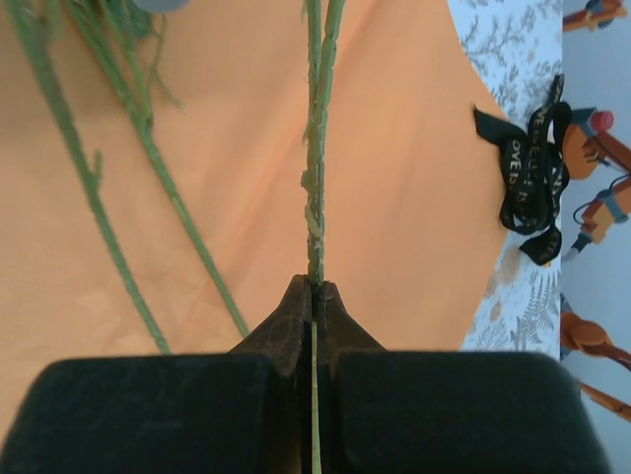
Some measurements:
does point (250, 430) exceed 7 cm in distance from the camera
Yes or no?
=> no
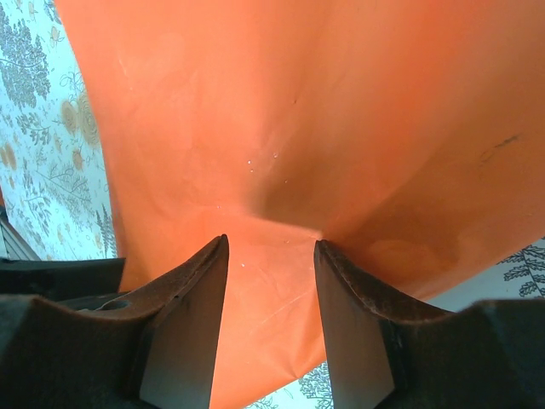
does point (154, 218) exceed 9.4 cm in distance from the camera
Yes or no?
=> yes
